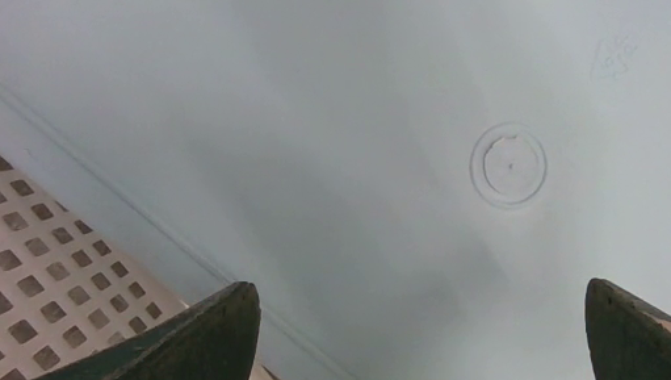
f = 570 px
> In terms of depth, which comes first from the camera: the spot at (145, 314) or the spot at (432, 138)?
(1) the spot at (145, 314)
(2) the spot at (432, 138)
(2) the spot at (432, 138)
> Pick the nearer of the spot at (445, 11) and the spot at (67, 245).
(1) the spot at (445, 11)
(2) the spot at (67, 245)
(1) the spot at (445, 11)
> Distance from the spot at (511, 20) to the spot at (582, 234)?
(1) 7.1 centimeters
(2) 4.0 centimeters
(1) 7.1 centimeters
> The spot at (582, 234): more than 40 centimeters from the lens or not?
(1) Yes
(2) No
(2) No
> Tell me if the spot at (100, 191) is nearer to the camera than 27 centimeters.
(1) No
(2) Yes
(2) Yes
